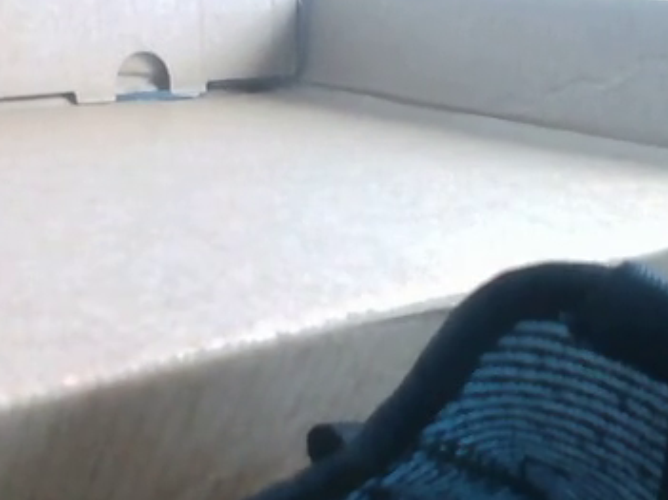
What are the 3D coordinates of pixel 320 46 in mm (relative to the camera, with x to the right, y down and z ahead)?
(-4, -67, 380)

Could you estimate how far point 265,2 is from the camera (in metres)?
0.369

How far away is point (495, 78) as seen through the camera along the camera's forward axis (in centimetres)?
33.9

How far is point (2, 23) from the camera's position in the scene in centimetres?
31.5

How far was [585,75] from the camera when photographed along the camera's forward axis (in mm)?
320

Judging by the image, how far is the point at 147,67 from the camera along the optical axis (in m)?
0.345

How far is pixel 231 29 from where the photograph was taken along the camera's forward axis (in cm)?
36.1

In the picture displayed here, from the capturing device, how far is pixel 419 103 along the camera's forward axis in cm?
35.7

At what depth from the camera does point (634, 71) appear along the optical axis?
311 mm

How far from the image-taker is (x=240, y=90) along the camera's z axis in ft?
1.193

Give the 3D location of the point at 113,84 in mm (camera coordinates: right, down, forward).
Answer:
(-65, -49, 338)
